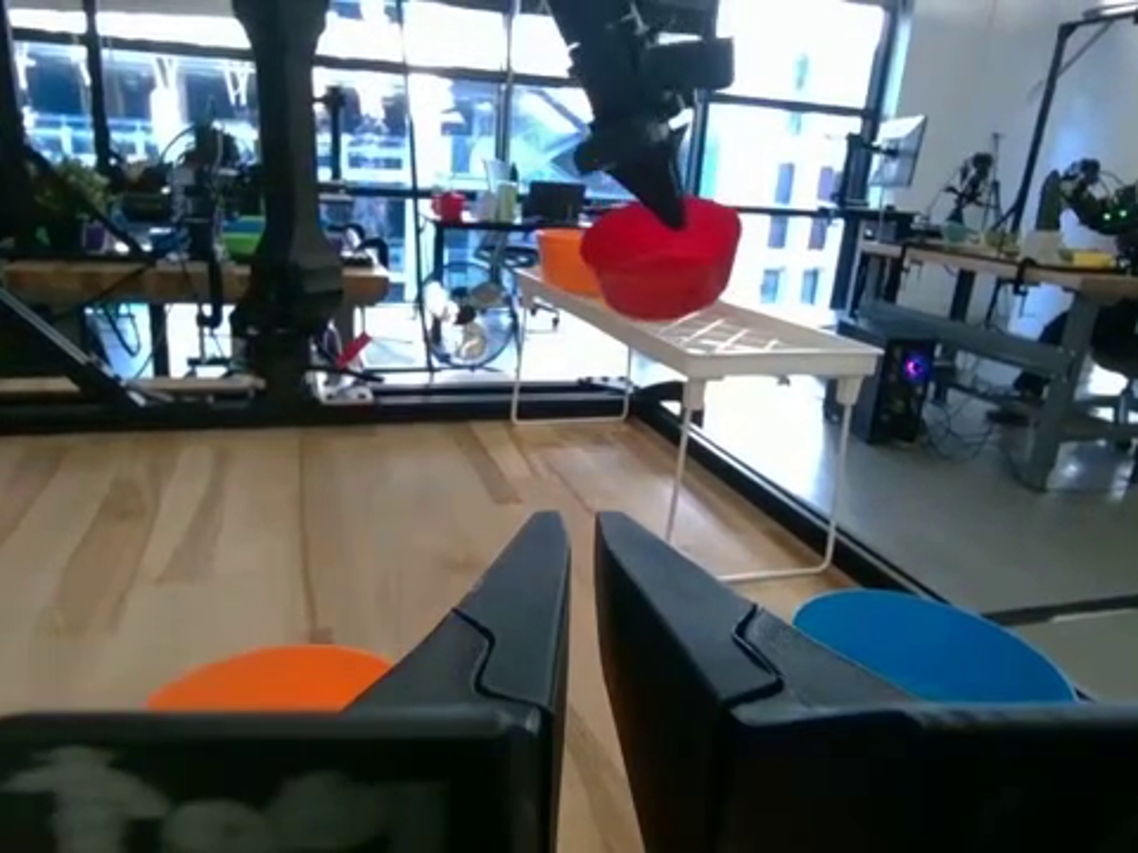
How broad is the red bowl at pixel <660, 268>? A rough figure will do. about 4 inches
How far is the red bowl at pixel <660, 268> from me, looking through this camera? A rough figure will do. about 21 inches
